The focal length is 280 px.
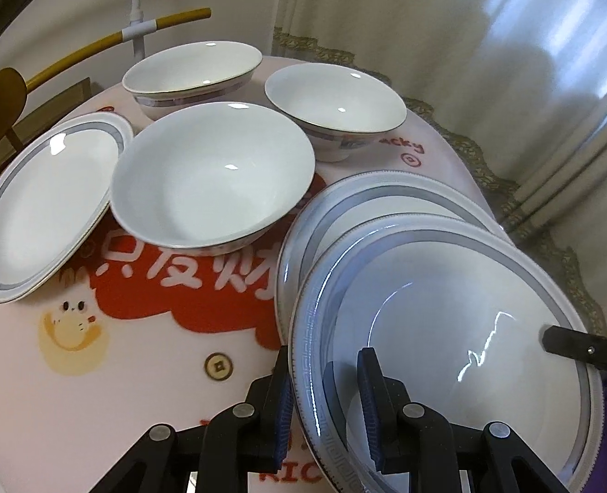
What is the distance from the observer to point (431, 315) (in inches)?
5.91

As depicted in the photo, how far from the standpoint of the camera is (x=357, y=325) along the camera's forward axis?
5.24 inches

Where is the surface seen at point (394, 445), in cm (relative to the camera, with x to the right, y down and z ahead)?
(2.4, 5.2, 6.1)

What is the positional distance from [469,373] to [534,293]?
7.8 centimetres

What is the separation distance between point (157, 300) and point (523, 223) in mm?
965

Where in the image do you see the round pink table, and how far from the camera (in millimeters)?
(95, 399), 128 millimeters

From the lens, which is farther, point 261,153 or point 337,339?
point 261,153

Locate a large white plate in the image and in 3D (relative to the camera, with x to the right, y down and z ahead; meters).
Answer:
[464,330], at (0.095, 0.048, 0.149)

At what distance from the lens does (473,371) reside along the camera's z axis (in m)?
0.137

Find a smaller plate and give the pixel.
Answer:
[45,206]

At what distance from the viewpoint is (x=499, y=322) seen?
152mm

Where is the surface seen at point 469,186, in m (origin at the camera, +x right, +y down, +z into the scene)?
(0.181, -0.072, 0.285)

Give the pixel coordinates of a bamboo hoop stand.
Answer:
(141, 31)

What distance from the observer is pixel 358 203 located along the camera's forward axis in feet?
0.577

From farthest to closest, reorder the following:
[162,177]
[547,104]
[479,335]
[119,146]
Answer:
[547,104] → [119,146] → [162,177] → [479,335]

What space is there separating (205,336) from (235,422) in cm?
10.4

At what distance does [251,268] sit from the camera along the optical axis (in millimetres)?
192

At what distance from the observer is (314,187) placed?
0.780 ft

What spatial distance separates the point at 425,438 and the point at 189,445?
6.3 centimetres

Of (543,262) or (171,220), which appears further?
(543,262)

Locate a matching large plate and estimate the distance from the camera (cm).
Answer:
[339, 202], 17.7 cm

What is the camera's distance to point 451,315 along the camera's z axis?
153mm
